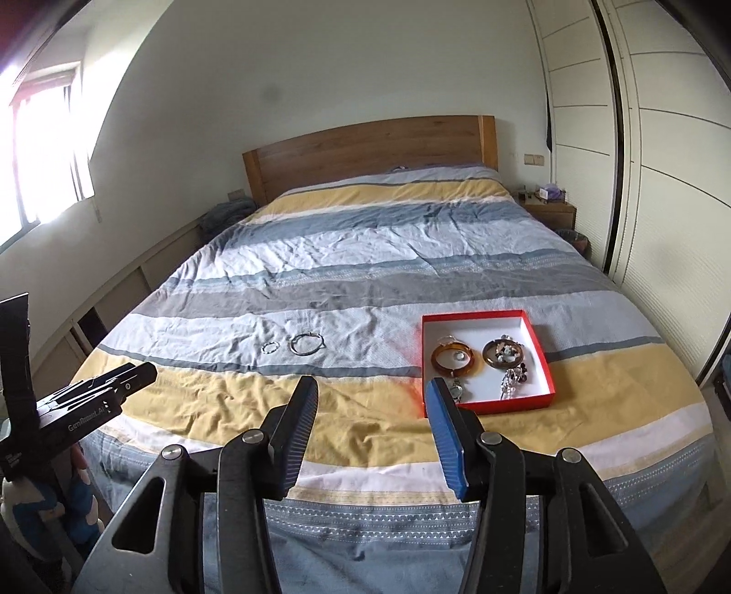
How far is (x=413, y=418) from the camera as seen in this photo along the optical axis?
395 mm

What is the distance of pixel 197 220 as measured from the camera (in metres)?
1.86

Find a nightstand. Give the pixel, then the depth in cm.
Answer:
[548,210], 150.0 cm

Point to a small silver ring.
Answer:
(270, 347)

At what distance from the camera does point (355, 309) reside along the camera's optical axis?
0.65 metres

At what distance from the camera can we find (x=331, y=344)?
0.56 m

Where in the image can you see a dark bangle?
(503, 354)

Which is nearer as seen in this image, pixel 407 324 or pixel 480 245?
pixel 407 324

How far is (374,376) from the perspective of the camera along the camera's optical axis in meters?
0.48

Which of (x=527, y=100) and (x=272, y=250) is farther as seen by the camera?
(x=527, y=100)

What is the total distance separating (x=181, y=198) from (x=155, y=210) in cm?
28.3

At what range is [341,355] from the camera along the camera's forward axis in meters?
0.53

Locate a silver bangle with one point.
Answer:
(306, 343)

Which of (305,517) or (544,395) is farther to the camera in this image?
(544,395)

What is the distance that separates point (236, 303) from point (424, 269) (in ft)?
1.82

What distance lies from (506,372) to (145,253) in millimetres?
2018

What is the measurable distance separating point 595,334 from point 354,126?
1874mm

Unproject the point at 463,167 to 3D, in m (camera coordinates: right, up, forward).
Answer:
(0.582, 0.917, 1.566)

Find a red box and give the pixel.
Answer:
[546,361]

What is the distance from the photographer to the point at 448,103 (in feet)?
4.94

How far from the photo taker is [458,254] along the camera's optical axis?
2.688 feet

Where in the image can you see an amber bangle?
[453,359]

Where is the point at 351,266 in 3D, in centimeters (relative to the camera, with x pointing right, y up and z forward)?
(-6.4, 13.9, 85.7)
